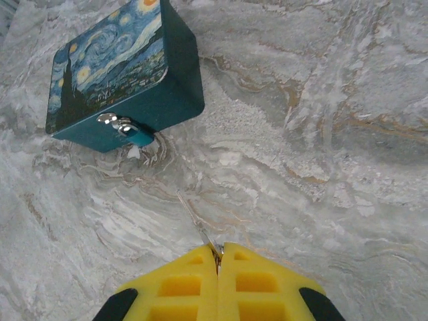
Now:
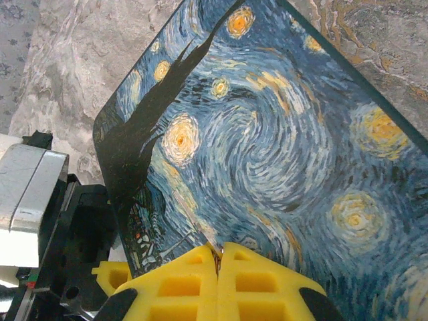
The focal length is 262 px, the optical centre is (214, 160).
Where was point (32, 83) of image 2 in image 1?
out of view
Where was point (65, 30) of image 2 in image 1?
[18, 81]
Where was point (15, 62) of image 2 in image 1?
out of view
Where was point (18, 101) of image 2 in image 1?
out of view
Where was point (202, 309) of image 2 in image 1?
on the gripper
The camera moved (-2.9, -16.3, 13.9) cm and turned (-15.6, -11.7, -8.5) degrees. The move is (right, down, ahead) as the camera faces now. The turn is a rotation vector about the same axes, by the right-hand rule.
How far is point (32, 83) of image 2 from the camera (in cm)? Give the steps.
In image 1: out of view, so can't triangulate
Estimated depth ≈ 45.7 cm
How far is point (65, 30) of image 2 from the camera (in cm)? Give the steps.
In image 1: (18, 81)
Lens distortion: small
Corrected for the turn = (18, 81) rotated by (15.6, 11.7, 8.5) degrees = (90, -16)
Disparity in y = -16 - 30 = -46 px
Pixels from centre = -16 - 160 = -176 px
Depth = (focal length * move down - pixels from centre * move ahead) / disparity = (262 * (-16.3) - (-176) * 13.9) / (-46) = (-4270.6 - (-2446.4)) / (-46) = -1824.2 / (-46) = 39.7 cm
